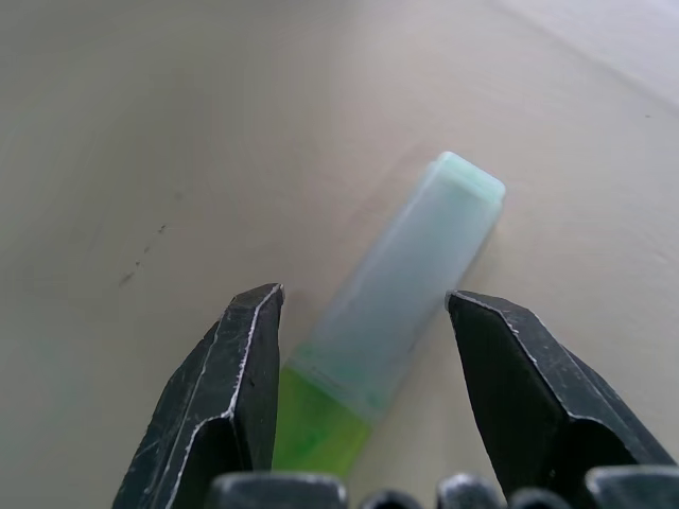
Would you say the spot at pixel (309, 441) sits under 5 cm away from the camera? (Y/N)
N
Estimate the camera's range to the highlighter @ (393, 306). If something is missing from the image, reply "None".
10.3 cm
How far into the scene is the spot at pixel (281, 340), counting from the camera?
10.7 cm
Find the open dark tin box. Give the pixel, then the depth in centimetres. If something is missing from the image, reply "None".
None
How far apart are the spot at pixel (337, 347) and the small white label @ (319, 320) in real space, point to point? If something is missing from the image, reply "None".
None
